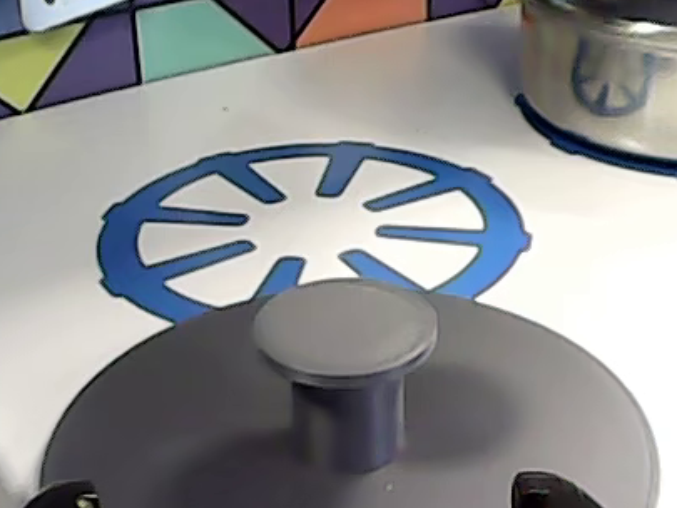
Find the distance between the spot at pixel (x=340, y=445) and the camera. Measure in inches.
6.1
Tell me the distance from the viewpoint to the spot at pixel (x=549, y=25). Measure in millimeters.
271
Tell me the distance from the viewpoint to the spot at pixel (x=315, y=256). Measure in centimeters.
22.9
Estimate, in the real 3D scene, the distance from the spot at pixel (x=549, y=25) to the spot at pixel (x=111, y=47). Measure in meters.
0.131
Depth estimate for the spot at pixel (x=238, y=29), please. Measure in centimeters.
34.8
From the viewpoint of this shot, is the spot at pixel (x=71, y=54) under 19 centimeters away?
no
